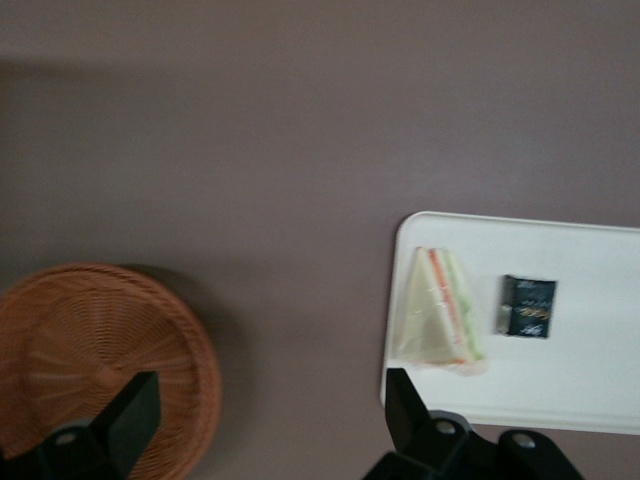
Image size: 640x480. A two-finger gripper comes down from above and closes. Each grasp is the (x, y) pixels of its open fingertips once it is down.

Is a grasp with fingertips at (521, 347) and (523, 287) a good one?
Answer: No

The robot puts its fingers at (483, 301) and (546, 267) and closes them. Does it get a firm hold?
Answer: No

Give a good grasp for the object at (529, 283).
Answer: [[524, 339], [526, 270]]

